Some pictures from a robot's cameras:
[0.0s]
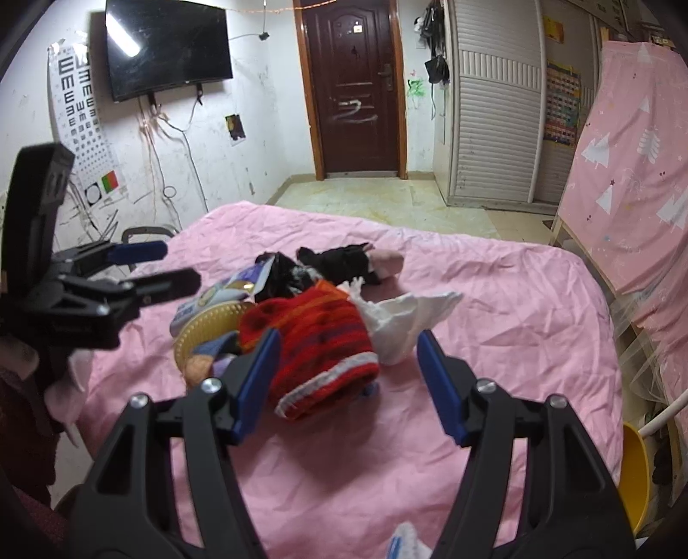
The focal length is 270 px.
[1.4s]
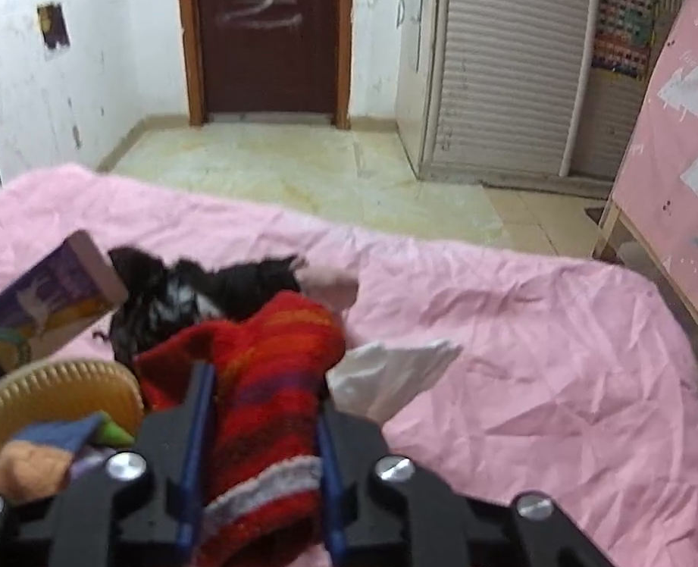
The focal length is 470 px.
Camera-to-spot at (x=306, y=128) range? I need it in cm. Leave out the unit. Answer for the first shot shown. 225.1
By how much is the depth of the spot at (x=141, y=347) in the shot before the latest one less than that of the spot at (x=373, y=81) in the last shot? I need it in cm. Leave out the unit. 219.8
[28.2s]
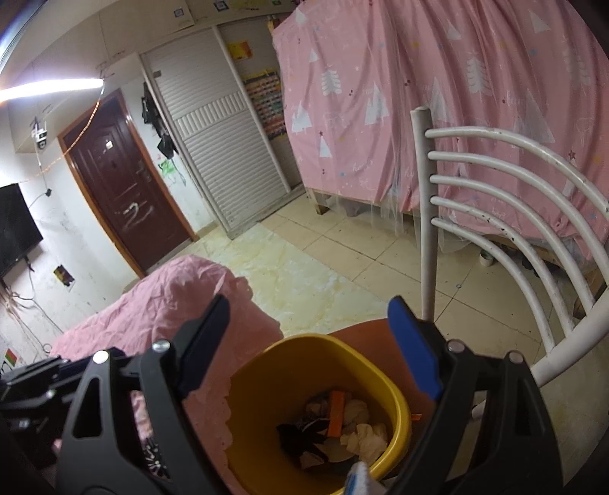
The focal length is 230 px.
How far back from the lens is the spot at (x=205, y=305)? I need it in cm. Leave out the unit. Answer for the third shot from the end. 17.6
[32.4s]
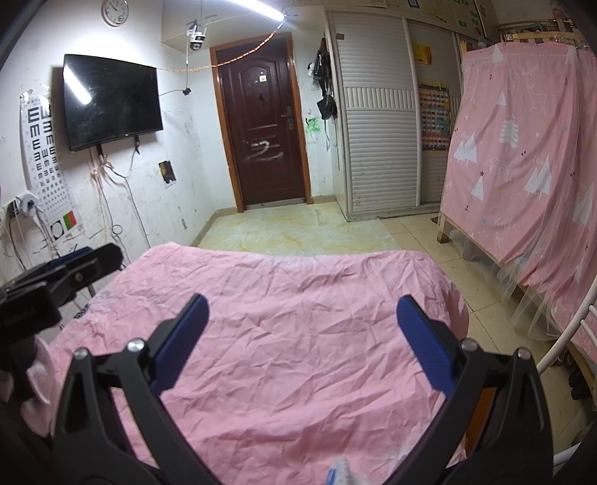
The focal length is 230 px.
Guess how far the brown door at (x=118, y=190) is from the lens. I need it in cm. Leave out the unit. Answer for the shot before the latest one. 188.0
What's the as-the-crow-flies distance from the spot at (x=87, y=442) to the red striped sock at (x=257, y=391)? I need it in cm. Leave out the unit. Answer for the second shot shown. 8.2
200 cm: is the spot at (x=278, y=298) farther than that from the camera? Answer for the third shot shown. nope
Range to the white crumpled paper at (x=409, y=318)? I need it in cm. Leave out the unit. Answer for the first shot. 16.3
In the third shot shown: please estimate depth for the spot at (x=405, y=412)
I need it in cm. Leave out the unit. 16.8
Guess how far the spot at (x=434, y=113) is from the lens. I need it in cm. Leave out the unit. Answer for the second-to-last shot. 82.2
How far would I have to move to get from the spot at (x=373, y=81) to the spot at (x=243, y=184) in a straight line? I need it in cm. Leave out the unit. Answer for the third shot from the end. 101.2
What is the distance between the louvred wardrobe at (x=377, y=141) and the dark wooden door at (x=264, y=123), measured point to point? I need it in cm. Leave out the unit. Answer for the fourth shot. 124.7
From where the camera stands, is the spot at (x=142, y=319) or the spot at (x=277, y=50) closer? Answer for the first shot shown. spot at (x=142, y=319)
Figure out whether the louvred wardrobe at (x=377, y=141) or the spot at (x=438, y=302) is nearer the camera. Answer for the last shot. spot at (x=438, y=302)
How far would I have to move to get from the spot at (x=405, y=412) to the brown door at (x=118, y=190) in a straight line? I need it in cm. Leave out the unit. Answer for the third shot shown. 284.4
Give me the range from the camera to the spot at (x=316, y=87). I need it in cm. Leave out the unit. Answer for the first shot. 201.2
